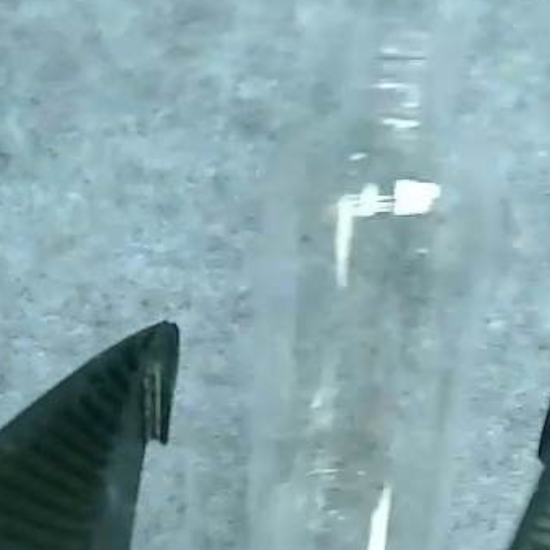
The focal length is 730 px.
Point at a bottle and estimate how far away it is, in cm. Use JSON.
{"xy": [369, 272], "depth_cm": 15.7}
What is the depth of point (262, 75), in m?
0.14
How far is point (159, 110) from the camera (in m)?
0.14
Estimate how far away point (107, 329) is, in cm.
16.3
